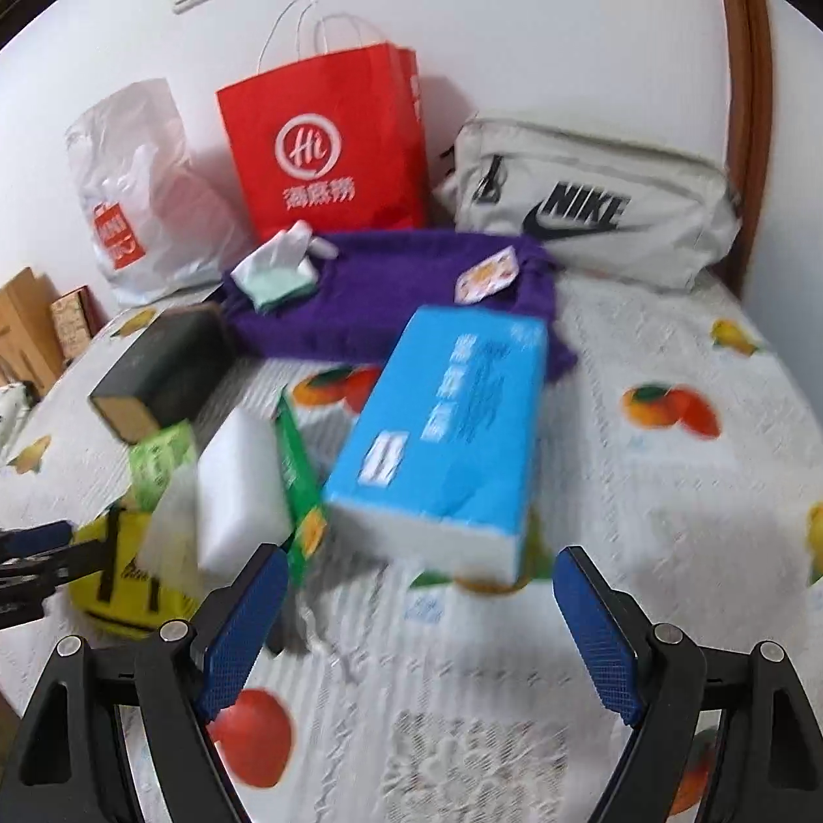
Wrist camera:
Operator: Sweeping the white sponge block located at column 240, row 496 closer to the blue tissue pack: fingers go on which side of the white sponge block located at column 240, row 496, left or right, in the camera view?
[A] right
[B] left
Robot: [B] left
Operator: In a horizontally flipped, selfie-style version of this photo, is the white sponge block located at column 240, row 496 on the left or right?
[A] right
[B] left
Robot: [A] right
